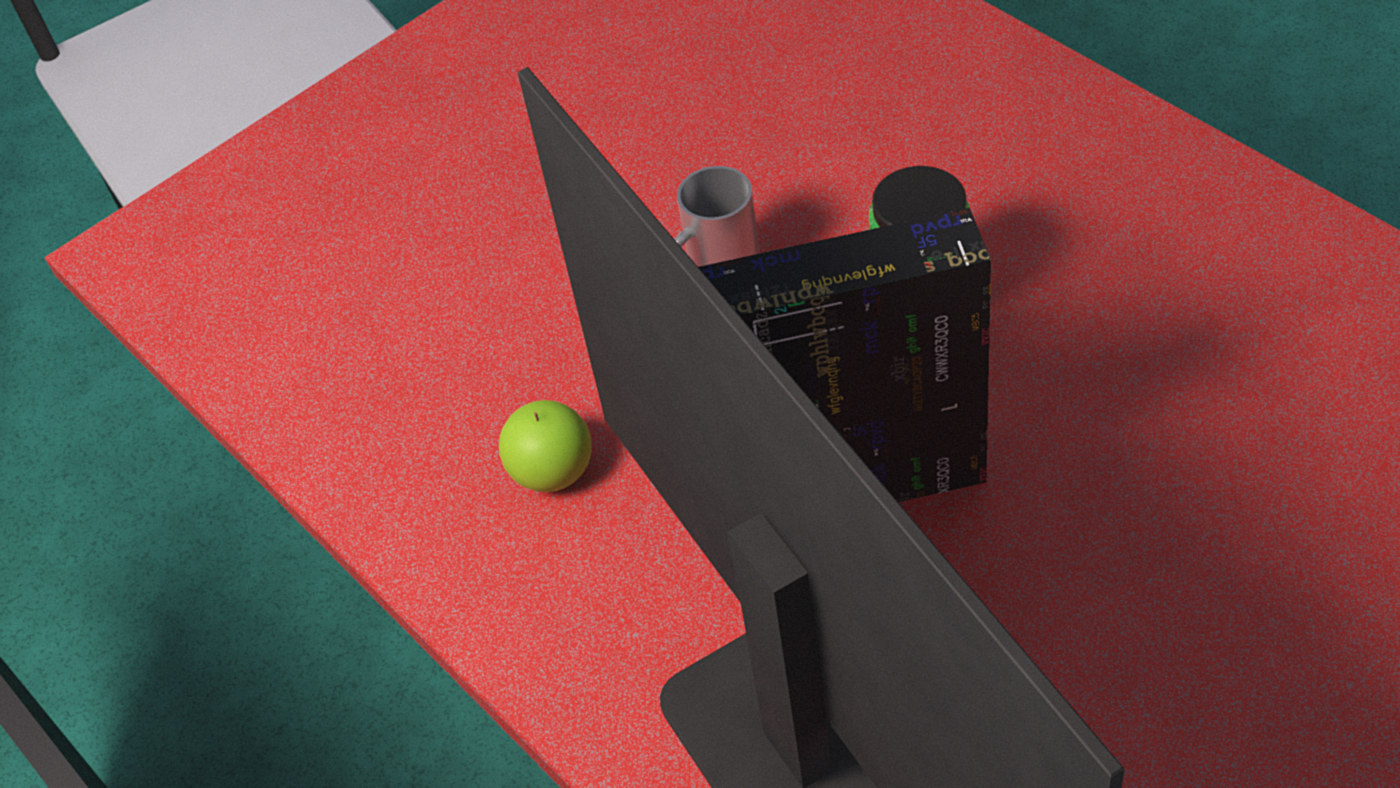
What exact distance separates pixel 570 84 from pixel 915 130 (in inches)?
14.17

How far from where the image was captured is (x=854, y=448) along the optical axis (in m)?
1.414

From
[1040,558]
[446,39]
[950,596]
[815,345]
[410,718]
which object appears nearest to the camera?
[950,596]

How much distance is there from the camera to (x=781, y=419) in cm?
101.6

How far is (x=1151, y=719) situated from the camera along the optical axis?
1.337m

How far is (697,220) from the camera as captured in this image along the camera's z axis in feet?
5.117

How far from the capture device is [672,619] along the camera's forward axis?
143.7 cm

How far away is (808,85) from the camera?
180.6cm

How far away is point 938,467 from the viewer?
1455mm

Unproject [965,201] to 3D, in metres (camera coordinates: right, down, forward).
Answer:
(0.221, -0.161, 1.507)

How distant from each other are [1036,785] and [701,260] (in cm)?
76.7

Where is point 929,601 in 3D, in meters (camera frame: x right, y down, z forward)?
(0.119, 0.107, 0.936)

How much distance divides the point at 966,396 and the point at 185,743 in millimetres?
1379

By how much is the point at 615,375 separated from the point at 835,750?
32.3cm

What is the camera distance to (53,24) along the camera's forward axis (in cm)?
333.1

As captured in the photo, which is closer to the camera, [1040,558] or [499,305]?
[1040,558]

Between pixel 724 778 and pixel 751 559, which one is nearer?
pixel 751 559
